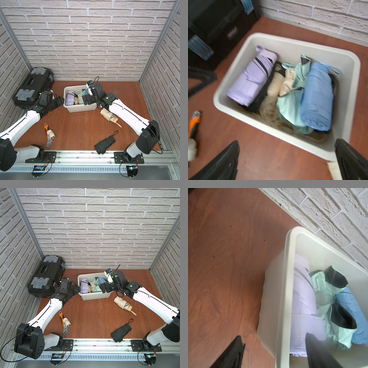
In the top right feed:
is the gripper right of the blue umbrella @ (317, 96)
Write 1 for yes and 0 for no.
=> 0
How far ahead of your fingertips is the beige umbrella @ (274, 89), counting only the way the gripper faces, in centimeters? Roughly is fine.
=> Estimated 22 cm.
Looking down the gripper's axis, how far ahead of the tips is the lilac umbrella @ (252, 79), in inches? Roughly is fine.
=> Approx. 7 in.
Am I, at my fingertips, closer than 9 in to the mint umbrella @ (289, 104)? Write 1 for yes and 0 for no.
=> 1
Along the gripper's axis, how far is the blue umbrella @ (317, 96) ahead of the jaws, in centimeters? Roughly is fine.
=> About 12 cm, forward only.
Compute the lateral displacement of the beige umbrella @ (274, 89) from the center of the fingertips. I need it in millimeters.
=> 50 mm left or so.
